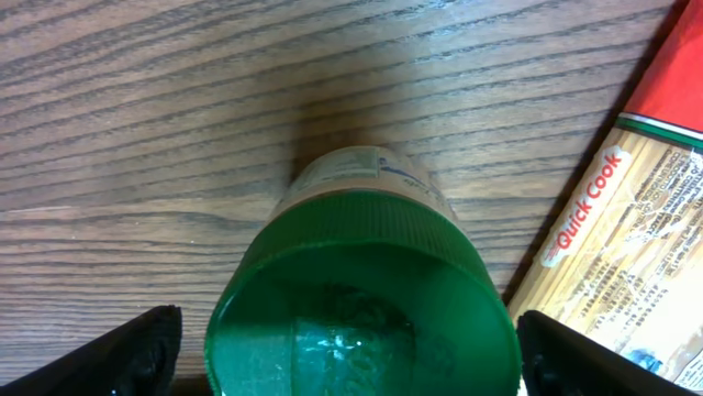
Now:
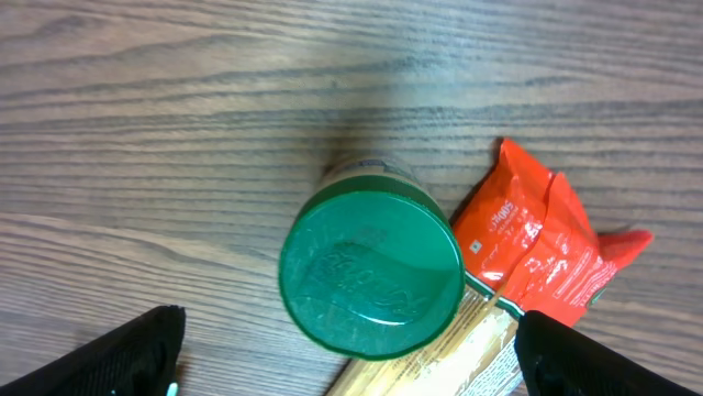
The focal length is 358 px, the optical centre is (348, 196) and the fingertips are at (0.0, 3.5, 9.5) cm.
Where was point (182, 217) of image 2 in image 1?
[224, 165]
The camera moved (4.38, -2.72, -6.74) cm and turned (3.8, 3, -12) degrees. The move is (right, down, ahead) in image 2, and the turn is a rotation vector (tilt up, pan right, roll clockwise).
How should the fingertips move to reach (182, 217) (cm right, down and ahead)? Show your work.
Match in image 1: (224, 165)
Lens distortion: small
With the camera's turn undone = (224, 165) rotated by (-3.8, -3, 12) degrees = (210, 161)
Disparity in y = 161 − 217 = -56 px
Pixels from centre = 161 − 196 = -35 px
Depth = (focal length × move down − pixels from centre × move ahead) / disparity = (358 × (-2.72) − (-35) × (-6.74)) / (-56) = (-973.76 − 235.9) / (-56) = -1209.66 / (-56) = 21.6 cm
Right of the camera = (x − centre x) × depth / focal length = (182 − 348) × 21.6 / 358 = -10.0 cm
Down from the camera = (y − centre y) × depth / focal length = (217 − 196) × 21.6 / 358 = 1.3 cm
From the fingertips = (right, down, depth) − fingertips = (-10.0, 1.3, 21.6) − (0.0, 3.5, 9.5) = (-10.0, -2.2, 12.1) cm
Is that point where the fingertips would close? no
